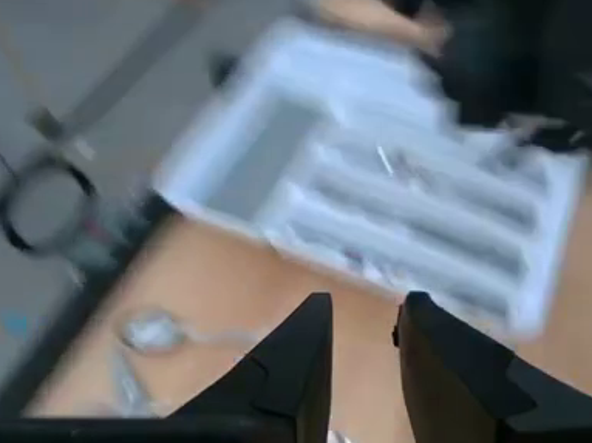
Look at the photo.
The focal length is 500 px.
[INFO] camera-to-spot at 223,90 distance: 67.2 centimeters
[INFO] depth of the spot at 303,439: 6.0 centimeters
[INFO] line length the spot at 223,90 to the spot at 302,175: 22.3 centimeters
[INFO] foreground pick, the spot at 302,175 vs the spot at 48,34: The spot at 302,175
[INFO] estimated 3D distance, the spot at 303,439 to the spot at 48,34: 259.0 centimeters
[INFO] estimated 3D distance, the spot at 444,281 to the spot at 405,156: 15.0 centimeters
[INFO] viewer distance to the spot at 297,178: 51.5 centimeters
